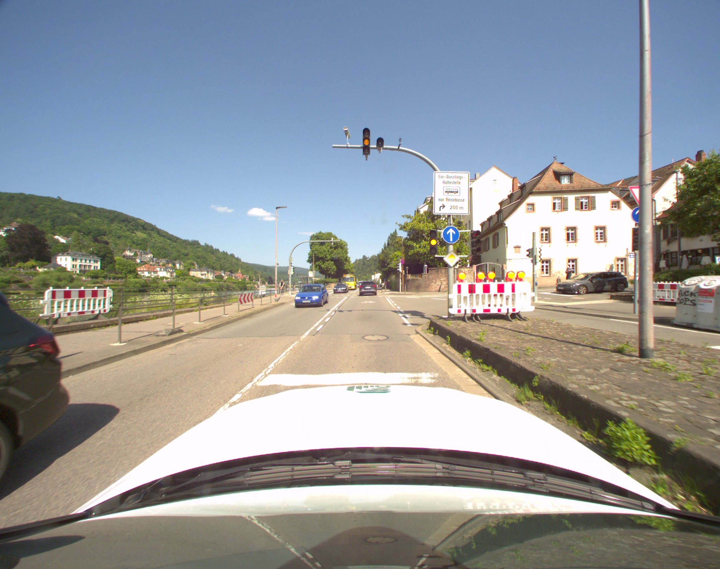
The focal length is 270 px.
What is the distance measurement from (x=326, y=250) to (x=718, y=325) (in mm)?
75378

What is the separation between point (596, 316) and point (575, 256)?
20.1 metres

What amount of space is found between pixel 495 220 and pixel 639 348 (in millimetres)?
31692

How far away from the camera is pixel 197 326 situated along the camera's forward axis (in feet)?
29.3

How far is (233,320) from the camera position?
11204 mm

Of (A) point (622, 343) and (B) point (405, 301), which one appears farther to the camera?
(B) point (405, 301)

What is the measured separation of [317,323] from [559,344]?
7.37m

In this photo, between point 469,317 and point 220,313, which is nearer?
point 469,317

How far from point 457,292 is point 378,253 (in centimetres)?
4895

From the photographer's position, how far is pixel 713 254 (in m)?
25.4

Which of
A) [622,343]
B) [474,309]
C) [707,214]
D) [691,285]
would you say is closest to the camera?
[622,343]

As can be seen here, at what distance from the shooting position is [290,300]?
71.8ft

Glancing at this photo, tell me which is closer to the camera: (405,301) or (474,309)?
(474,309)

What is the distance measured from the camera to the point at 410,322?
9.77 metres

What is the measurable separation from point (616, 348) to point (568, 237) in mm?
32021

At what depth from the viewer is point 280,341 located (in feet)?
23.0

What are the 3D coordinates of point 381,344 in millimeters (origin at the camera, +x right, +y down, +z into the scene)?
(397, 1452, 6460)

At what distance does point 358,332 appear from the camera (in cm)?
812

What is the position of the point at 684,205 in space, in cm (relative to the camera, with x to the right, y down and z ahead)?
(1838, -439, 1549)

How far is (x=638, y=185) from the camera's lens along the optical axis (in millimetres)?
3763

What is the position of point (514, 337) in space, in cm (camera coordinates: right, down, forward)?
(283, 103, 510)

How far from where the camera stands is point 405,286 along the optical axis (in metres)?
31.7

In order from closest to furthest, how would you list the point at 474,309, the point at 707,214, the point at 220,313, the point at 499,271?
1. the point at 474,309
2. the point at 220,313
3. the point at 707,214
4. the point at 499,271
